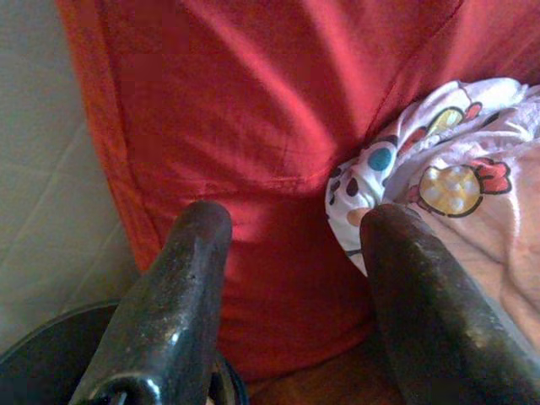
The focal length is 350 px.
What's the range from the camera to the spot at column 488, row 120, in meters? -> 0.416 metres
Give the depth of the spot at column 380, row 228 relative to the camera. Use meters. -> 0.091 metres
what depth is the spot at column 267, row 274 at
Use meters. -> 0.445 metres
